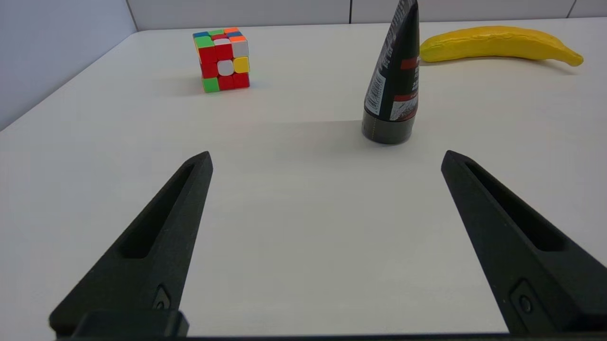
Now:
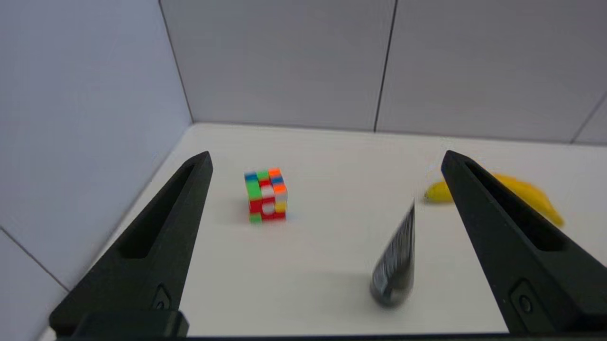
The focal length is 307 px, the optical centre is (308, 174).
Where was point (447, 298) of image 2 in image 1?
[460, 131]
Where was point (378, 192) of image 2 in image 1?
[360, 62]
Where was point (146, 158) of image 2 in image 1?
[71, 42]
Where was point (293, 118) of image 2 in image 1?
[256, 14]
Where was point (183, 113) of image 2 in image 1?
[122, 13]
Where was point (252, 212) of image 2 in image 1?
[206, 77]
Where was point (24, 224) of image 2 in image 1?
out of view
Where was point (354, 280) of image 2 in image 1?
[342, 126]
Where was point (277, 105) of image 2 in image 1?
out of view
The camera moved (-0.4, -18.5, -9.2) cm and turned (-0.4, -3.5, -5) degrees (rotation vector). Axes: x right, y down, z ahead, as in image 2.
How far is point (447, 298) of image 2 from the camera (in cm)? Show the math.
Same point in image 1: (460, 131)
Lens distortion: small
Corrected for the turn = (460, 131) rotated by (0.4, 3.5, 5) degrees = (488, 142)
Disparity in y = 142 - 298 = -156 px
Pixels from centre = 142 - 174 = -32 px
Depth = (focal length * move down - pixels from centre * move ahead) / disparity = (307 * (-18.5) - (-32) * (-9.2)) / (-156) = (-5679.5 - 294.4) / (-156) = -5973.9 / (-156) = 38.3 cm
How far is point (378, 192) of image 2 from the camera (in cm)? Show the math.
Same point in image 1: (360, 62)
Lens distortion: small
Corrected for the turn = (360, 62) rotated by (0.4, 3.5, 5) degrees = (390, 64)
Disparity in y = 64 - 192 = -128 px
Pixels from centre = 64 - 174 = -110 px
Depth = (focal length * move down - pixels from centre * move ahead) / disparity = (307 * (-18.5) - (-110) * (-9.2)) / (-128) = (-5679.5 - 1012) / (-128) = -6691.5 / (-128) = 52.3 cm
